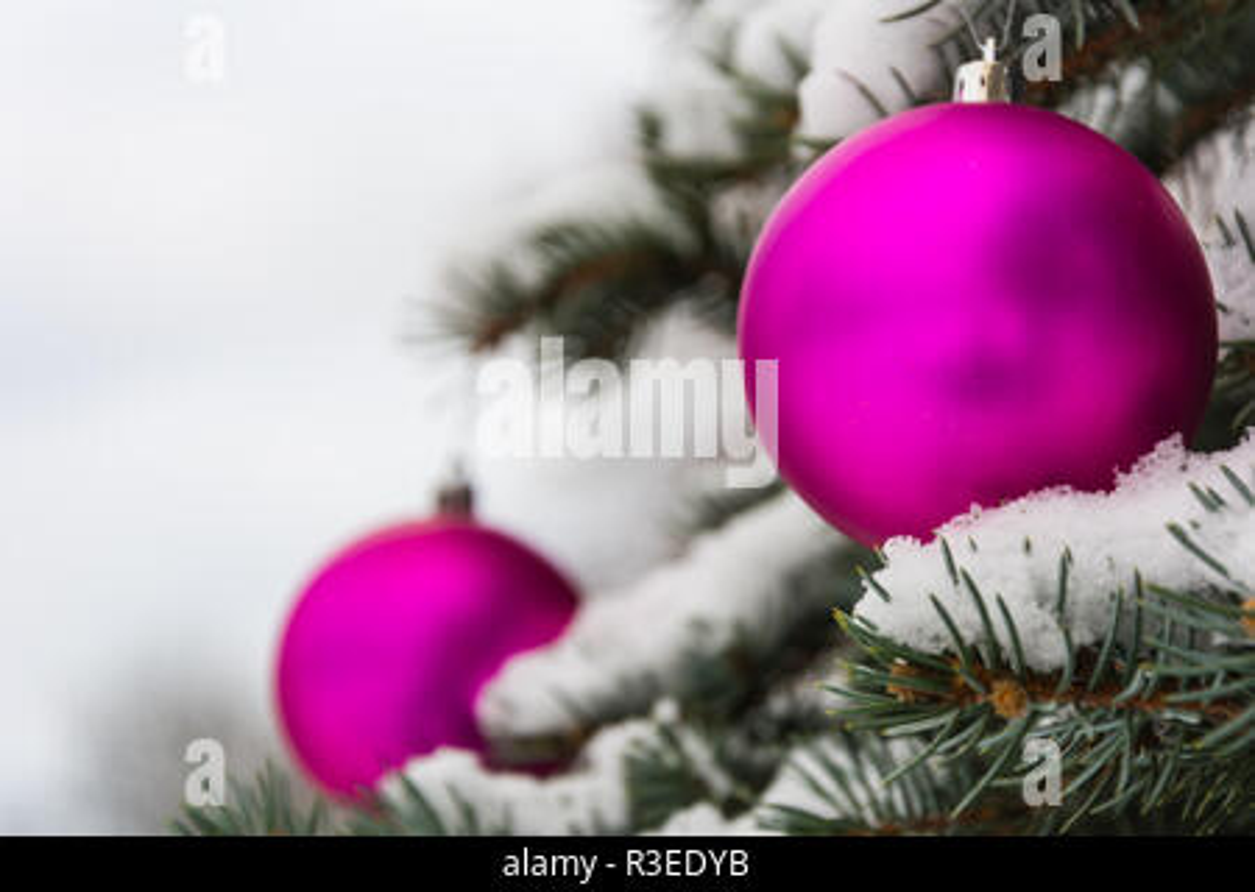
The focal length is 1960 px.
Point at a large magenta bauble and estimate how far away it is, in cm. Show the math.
Location: (974, 316)
Endpoints: (751, 383), (1197, 249)
Apparent size = sqrt((1197 - 751)^2 + (383 - 249)^2) = 466 px
Real size: about 7.3 cm
Depth = focal length * real size / apparent size = 1960 * 7.3 / 466 = 30.7 cm
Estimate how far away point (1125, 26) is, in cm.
35.8
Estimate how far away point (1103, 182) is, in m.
0.31
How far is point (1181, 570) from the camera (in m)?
0.29
